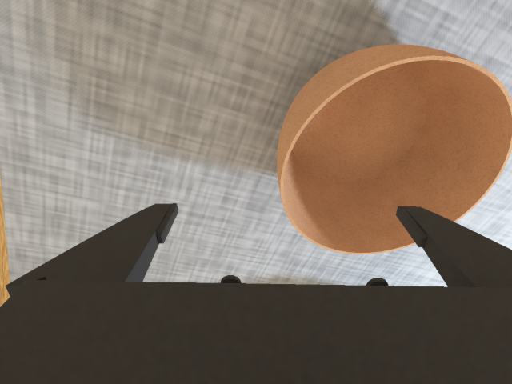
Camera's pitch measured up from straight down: 38 deg
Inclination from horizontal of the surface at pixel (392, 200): 74 deg
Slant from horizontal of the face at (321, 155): 0 deg
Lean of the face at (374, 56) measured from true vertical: 4 deg
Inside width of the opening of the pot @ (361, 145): 17.3cm
